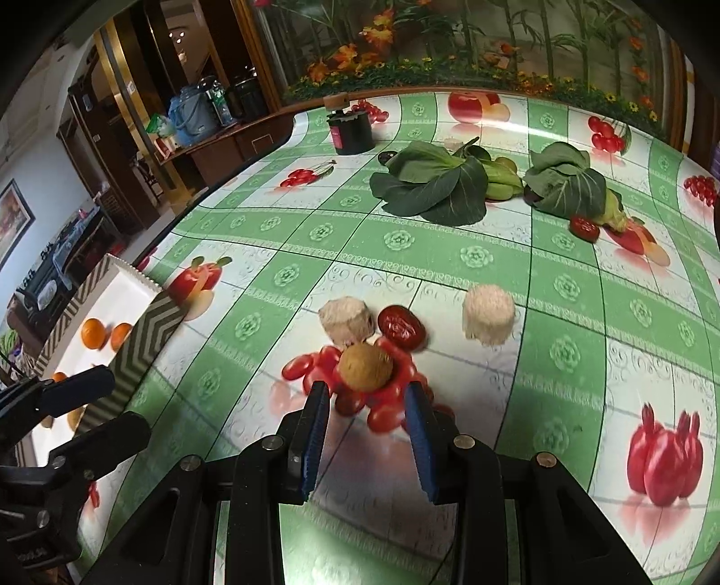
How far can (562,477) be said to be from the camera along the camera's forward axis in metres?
0.05

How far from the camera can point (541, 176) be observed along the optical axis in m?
0.19

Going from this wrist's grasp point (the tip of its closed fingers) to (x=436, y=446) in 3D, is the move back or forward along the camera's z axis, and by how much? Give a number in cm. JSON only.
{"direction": "back", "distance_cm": 5.3}

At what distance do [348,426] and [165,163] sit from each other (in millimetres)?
2188

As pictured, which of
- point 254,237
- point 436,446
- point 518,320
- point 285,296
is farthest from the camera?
point 254,237

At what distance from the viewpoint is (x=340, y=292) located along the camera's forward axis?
180mm

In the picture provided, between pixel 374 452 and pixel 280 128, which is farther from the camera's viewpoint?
pixel 280 128

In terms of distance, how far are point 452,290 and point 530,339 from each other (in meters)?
0.06

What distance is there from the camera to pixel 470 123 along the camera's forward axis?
30.1 centimetres

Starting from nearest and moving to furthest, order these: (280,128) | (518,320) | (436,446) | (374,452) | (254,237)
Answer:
1. (436,446)
2. (374,452)
3. (518,320)
4. (254,237)
5. (280,128)

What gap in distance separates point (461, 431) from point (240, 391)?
12.5 cm

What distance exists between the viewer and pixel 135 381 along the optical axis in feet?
0.55

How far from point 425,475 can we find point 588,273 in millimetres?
180

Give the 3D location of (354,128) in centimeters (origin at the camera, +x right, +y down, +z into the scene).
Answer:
(-1.0, -25.3, 30.2)

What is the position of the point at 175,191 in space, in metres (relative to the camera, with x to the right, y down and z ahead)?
(-1.468, -1.010, 1.637)

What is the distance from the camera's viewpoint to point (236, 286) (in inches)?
8.31

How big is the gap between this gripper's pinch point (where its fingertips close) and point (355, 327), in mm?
36

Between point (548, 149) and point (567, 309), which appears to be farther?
point (548, 149)

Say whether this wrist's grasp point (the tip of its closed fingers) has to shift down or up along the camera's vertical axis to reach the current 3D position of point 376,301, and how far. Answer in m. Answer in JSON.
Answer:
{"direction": "up", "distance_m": 0.048}

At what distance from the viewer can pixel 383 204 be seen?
23.6 centimetres

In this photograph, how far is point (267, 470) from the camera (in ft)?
0.21

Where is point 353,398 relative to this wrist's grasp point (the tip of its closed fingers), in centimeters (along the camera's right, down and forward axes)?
(-0.6, 0.3, 0.8)

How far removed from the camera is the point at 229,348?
0.17m

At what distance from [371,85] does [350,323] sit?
1173 mm

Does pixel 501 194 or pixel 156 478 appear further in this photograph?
pixel 501 194

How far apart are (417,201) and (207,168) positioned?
5.232 feet

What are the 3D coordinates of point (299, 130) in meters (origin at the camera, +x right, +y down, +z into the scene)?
(-0.124, -0.374, 0.444)
